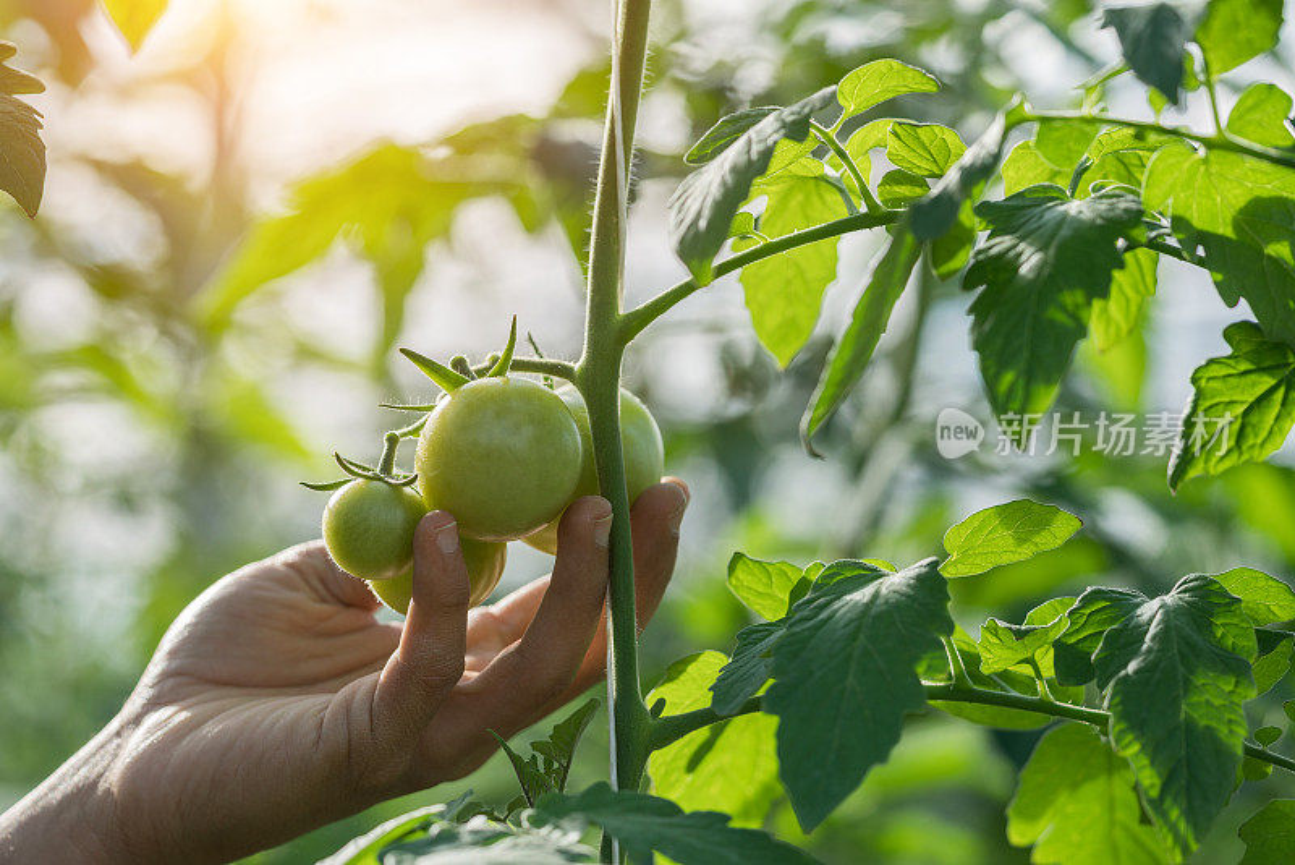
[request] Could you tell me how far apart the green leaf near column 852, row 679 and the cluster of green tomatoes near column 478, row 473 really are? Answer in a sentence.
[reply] From the green leaf near column 852, row 679 to the cluster of green tomatoes near column 478, row 473 it is 146 millimetres.
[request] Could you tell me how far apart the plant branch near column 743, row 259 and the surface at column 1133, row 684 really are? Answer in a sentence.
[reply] From the plant branch near column 743, row 259 to the surface at column 1133, row 684 it is 163 millimetres.
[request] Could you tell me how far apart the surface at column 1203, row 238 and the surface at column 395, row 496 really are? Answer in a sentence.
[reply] From the surface at column 1203, row 238 to the surface at column 395, row 496 it is 254 millimetres.
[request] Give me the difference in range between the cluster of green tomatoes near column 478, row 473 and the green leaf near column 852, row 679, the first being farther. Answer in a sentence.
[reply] In this image, the cluster of green tomatoes near column 478, row 473 is behind the green leaf near column 852, row 679 by roughly 90 millimetres.
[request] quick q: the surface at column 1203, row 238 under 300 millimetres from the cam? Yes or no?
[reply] No
